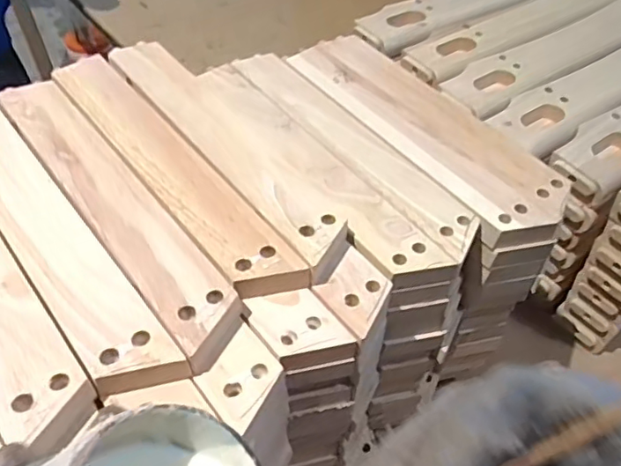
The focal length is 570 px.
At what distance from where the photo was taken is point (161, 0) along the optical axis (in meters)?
1.163

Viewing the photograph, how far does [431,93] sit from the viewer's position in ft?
1.673

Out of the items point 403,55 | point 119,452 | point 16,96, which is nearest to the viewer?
point 119,452

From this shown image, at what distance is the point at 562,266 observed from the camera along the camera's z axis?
60.3cm

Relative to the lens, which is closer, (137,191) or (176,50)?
(137,191)

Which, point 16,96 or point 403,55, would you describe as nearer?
point 16,96

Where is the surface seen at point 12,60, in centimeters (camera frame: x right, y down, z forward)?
(-56.1, -32.7, 113.7)

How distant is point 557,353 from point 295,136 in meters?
0.418

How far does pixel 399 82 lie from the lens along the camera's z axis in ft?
1.704

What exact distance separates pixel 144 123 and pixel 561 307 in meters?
0.494

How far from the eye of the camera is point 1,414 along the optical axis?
0.286 metres

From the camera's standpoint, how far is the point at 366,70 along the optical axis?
52.9cm

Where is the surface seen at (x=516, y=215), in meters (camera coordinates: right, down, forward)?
(0.151, -0.013, 0.404)

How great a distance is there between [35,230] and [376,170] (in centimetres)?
23.7

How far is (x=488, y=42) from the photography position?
69.4cm

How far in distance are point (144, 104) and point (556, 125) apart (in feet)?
1.351

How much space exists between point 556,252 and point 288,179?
0.344 metres

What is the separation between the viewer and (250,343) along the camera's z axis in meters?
0.336

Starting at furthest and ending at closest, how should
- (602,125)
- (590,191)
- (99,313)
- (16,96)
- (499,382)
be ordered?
(602,125) → (590,191) → (16,96) → (99,313) → (499,382)

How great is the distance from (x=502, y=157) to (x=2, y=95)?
0.396 m

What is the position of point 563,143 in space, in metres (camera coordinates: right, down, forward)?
(0.262, -0.093, 0.569)

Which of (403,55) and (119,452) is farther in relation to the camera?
(403,55)

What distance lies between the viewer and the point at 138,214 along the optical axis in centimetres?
37.6
